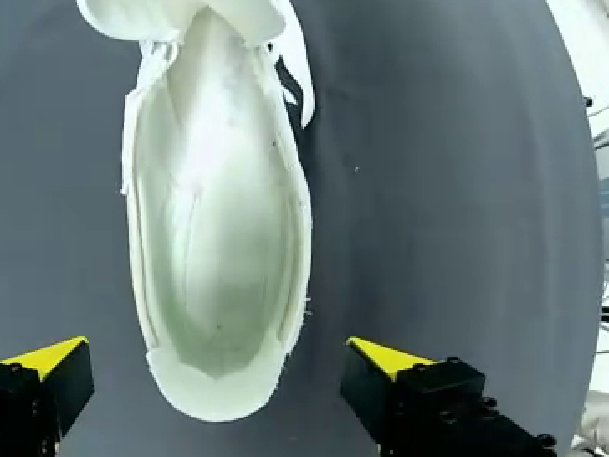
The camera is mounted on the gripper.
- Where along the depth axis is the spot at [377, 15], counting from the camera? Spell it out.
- twenty-six centimetres
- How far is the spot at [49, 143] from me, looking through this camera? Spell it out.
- twenty centimetres
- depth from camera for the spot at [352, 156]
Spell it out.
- twenty-five centimetres
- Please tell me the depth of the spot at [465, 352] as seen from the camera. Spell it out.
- twenty-six centimetres
